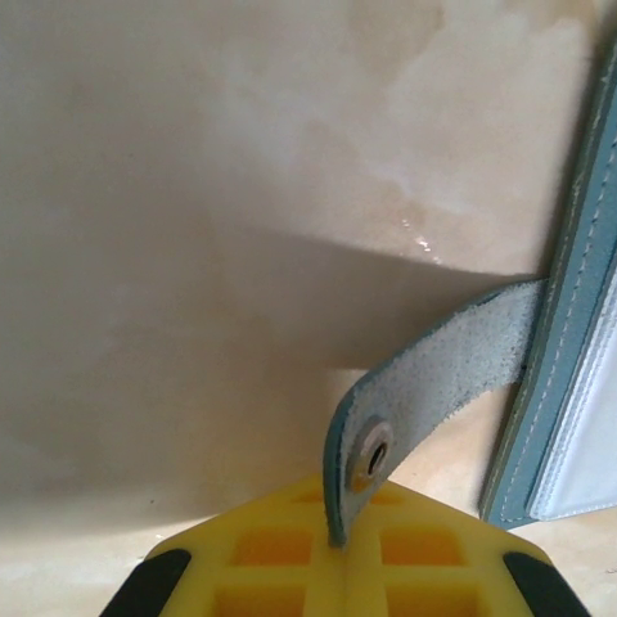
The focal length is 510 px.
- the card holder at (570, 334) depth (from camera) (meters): 0.090
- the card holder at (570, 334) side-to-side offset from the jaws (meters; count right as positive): +0.040
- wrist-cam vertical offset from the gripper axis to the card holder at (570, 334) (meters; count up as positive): +0.029
